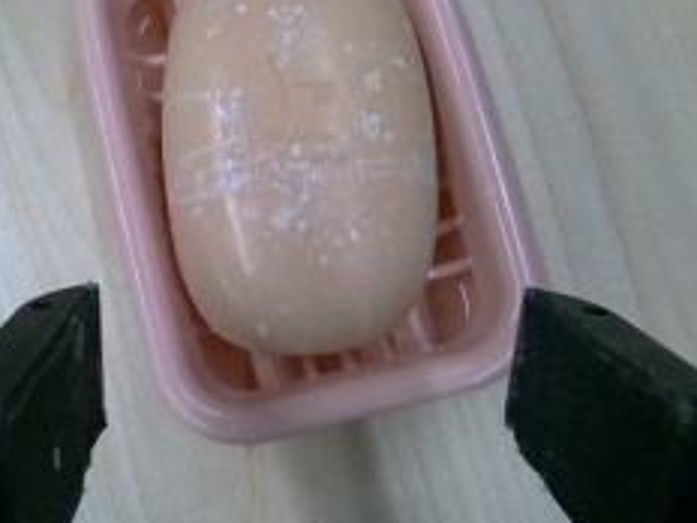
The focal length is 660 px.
Tell me how far into the scene the soap at (298,145) sits, measured from the camera. Answer in cm. Tell me briefly.
I'd estimate 13.1 centimeters.

Depth to the surface at (34,350), please. Answer in cm. Tell me briefly.
Roughly 6.9 centimeters.

Quick one: depth of the surface at (545,446) (cm)? Tell me briefly.
Close to 9.1 centimeters.

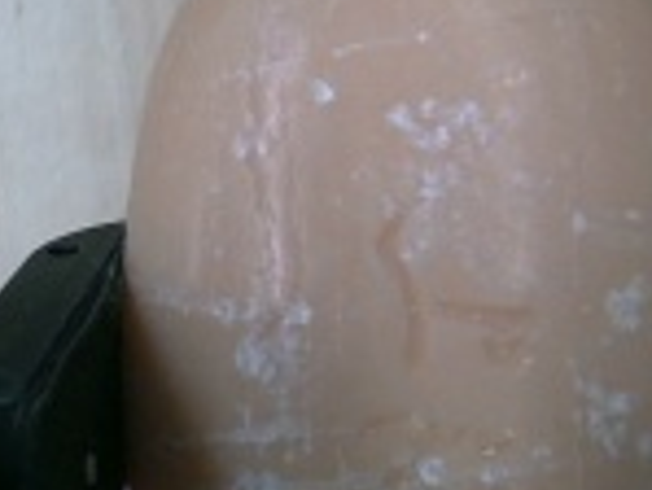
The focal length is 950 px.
Tell me how far into the scene the peach soap at (426,330) sits, measured from the camera. Answer in cm. Tell me briefly.
I'd estimate 7.2 centimeters.

Depth to the surface at (352,404), please. Answer in cm. Tell me briefly.
Roughly 7.3 centimeters.

Quick one: depth of the surface at (19,164) (cm)? Tell me briefly.
Close to 17.0 centimeters.

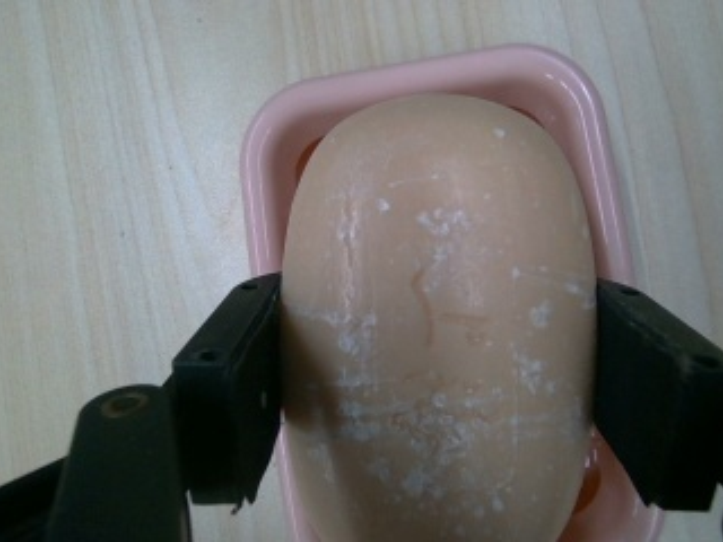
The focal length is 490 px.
Tell me how far into the scene the surface at (346,231) sits, measured from the camera. Answer in cm. Tell me briefly.
I'd estimate 7.6 centimeters.

Depth to the pink dish at (260,145), please. Answer in cm. Tell me briefly.
Roughly 11.6 centimeters.

Quick one: depth of the soap at (437,328) (cm)? Tell me briefly.
Close to 7.3 centimeters.

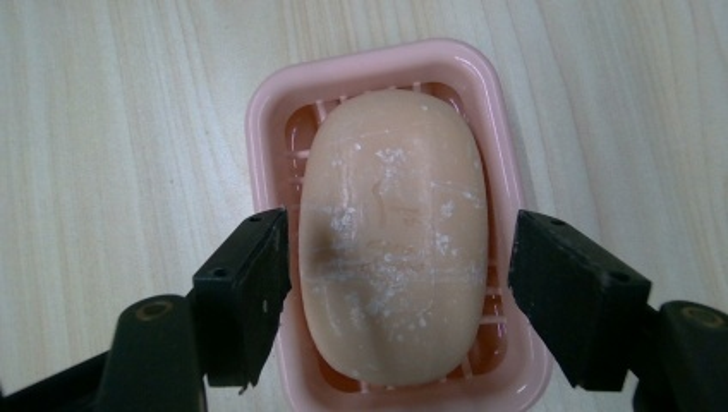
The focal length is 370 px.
Tell me how far into the scene the dish at (266,112) sits, measured from the camera. Answer in cm. Tell me briefly.
I'd estimate 12.3 centimeters.

Depth to the surface at (260,69), please. Answer in cm. Tell me briefly.
Roughly 16.0 centimeters.

Quick one: depth of the surface at (59,206) (cm)? Tell me briefly.
Close to 16.3 centimeters.

